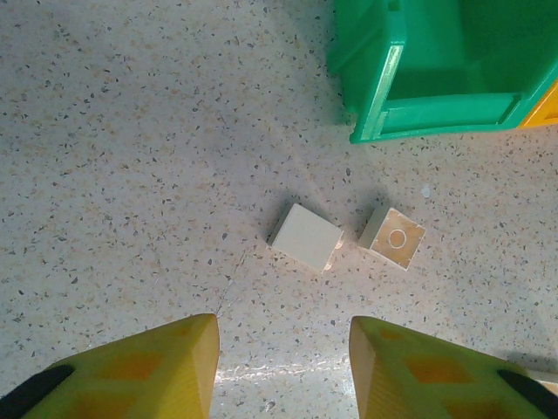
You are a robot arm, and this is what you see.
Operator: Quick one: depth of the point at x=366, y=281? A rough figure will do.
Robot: In this image, the depth of the point at x=366, y=281 is roughly 24 cm.
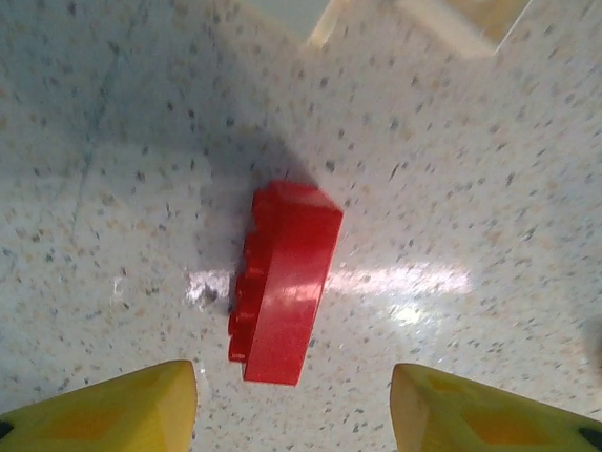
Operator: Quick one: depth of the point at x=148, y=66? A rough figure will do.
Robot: In this image, the depth of the point at x=148, y=66 is roughly 13 cm.
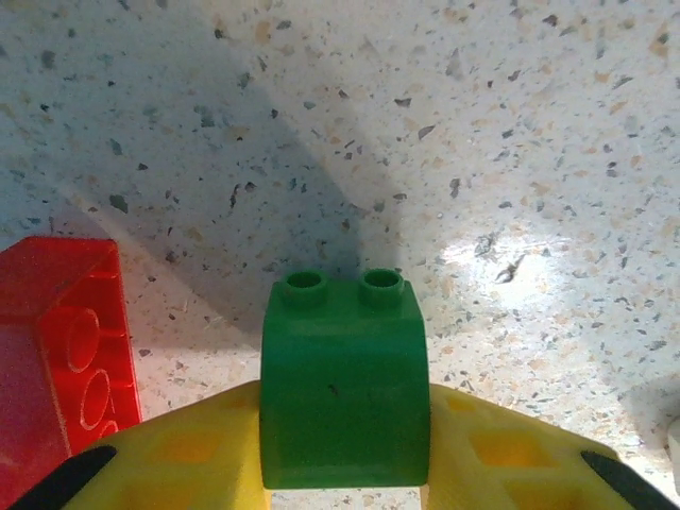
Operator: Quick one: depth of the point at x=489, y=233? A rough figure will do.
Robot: In this image, the depth of the point at x=489, y=233 is roughly 10 cm.
